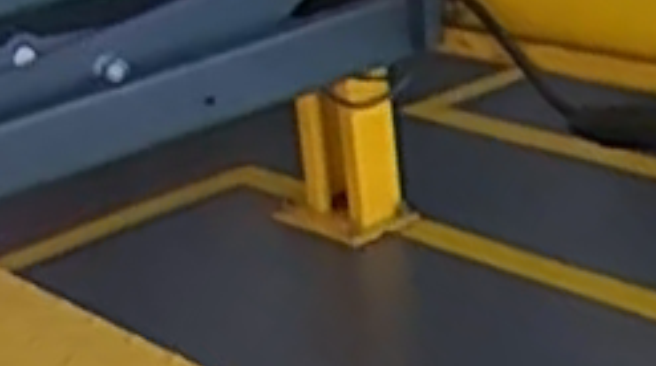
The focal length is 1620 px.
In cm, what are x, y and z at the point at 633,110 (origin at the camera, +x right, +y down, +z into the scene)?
(33.3, -8.0, 178.5)

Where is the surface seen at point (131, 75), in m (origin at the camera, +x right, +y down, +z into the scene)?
(-0.204, -0.112, 1.676)

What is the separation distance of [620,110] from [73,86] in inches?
23.36

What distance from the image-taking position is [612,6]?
1.799 m

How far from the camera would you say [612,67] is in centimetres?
180.4

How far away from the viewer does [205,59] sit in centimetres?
168.2

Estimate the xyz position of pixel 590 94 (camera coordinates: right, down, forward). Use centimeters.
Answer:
(28.4, -9.6, 176.8)

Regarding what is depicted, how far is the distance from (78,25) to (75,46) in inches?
0.85

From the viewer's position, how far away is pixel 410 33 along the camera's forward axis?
6.109ft

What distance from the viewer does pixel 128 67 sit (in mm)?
1670

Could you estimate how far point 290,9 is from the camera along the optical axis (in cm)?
181.4

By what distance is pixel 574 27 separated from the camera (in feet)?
5.916

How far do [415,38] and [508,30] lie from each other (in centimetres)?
11.2

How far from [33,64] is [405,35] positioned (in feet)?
1.549

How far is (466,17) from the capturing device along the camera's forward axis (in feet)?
6.154

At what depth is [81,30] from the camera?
1.630 m
